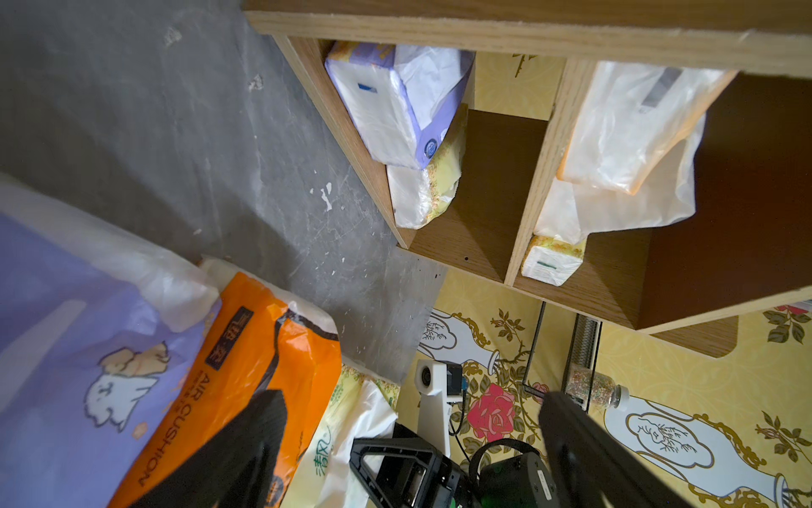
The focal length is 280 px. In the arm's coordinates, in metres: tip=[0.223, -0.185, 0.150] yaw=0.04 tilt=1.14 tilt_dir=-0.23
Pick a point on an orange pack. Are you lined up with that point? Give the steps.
Orange pack: at (266, 350)
Going straight down, the gripper lands at: (202, 297)
Error right in the picture ≈ 0.002 m
Error up in the picture ≈ -0.026 m
Picture right, in the arm's axes = (cos(yaw), sin(yaw)) = (cos(0.04), sin(0.04)) = (0.999, 0.040)
Picture up, in the arm's axes = (-sin(yaw), cos(yaw)) = (-0.040, 0.999)
Move = error right × picture right + error up × picture up = 0.002 × (0.999, 0.040) + (-0.026) × (-0.040, 0.999) = (0.003, -0.026) m
Goal = tip + move = (0.223, -0.185) + (0.003, -0.026) = (0.226, -0.211) m
Length of the move = √(0.003² + (-0.026)²) = 0.026 m
Lined up (within 0.02 m)? 0.026 ≥ 0.02, so no
